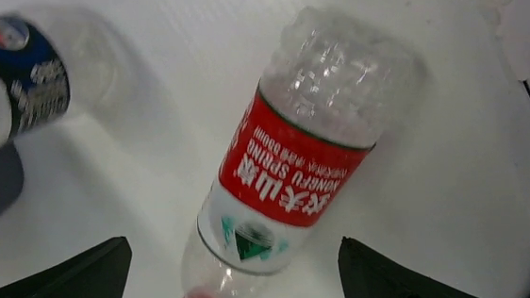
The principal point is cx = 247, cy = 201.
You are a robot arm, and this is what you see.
(1) Find x, y, z, in cm, such that the red label is at the fingertip point plus (x, y, z) along the camera axes x right, y down, z forward.
Solution: (2.4, -3.1, 1.7)
(2) Please provide the camera-relative position of the bottle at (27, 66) as an (x, y, z) triple in cm, using the convention x right, y down, z forward.
Solution: (-10.1, -6.2, 16.8)
